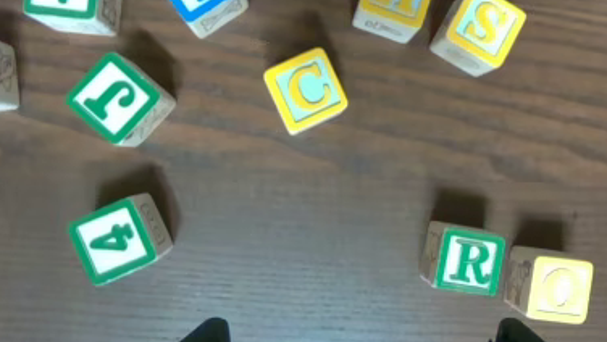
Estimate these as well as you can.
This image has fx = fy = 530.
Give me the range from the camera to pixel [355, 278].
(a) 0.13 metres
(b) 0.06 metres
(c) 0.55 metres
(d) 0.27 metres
(d)
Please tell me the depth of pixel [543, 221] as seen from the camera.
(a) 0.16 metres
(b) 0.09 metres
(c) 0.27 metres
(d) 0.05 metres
(c)
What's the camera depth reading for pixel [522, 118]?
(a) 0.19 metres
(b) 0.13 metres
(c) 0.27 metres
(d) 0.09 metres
(c)
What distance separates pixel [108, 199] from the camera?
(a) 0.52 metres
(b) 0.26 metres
(b)
